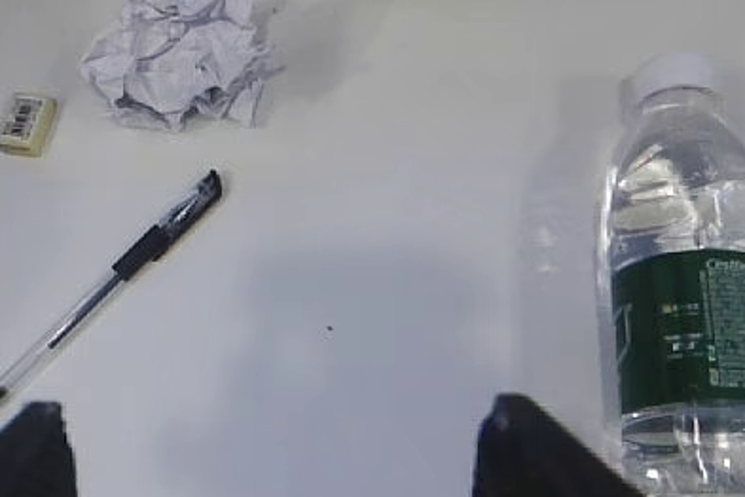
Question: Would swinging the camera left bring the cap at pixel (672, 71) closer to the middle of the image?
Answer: No.

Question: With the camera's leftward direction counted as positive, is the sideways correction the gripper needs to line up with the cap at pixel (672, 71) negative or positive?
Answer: Negative.

